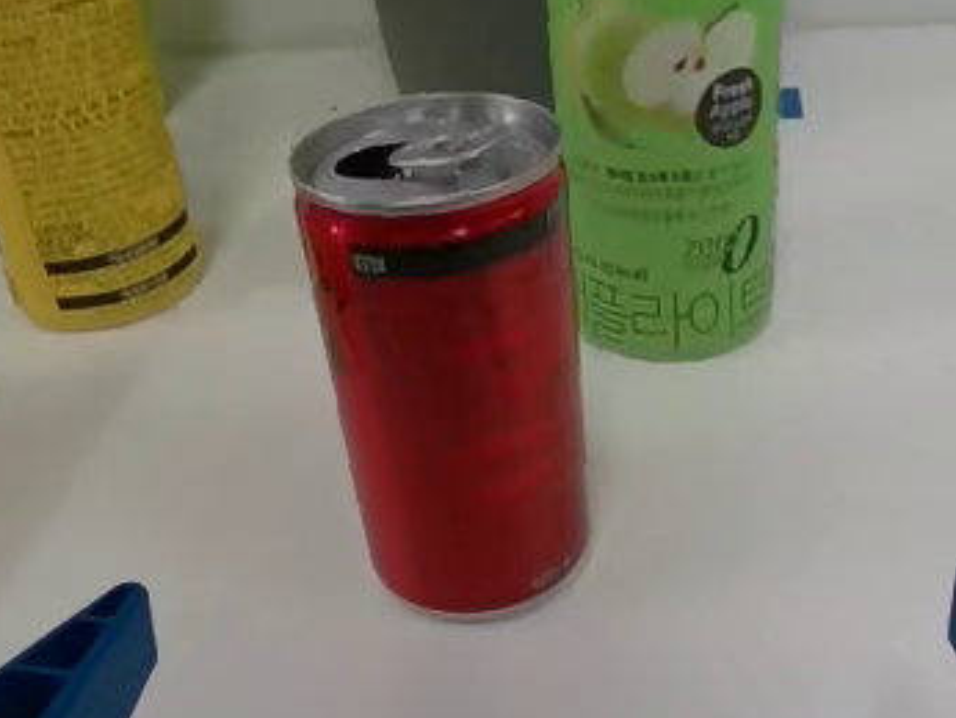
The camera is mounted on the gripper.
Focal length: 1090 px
### In the real world, how wide is the short red can, in centimeters?
Measured across, the short red can comes to 4.9 centimeters.

### Find the distance between the short red can at (443, 357) and the yellow-labelled bottle at (20, 9). Answer in centimeters.
From the short red can to the yellow-labelled bottle it is 19.1 centimeters.

### Depth to the short red can, please. Answer in centimeters.
Seen from the camera, the short red can lies at a depth of 19.9 centimeters.

### From the image, estimate how long the short red can really is. Answer in centimeters.
The span of the short red can along its longest direction is 11.3 centimeters.

### Looking at this photo, what's the depth of the yellow-labelled bottle, in centimeters?
Measured from the camera, the yellow-labelled bottle is 30.4 centimeters away.

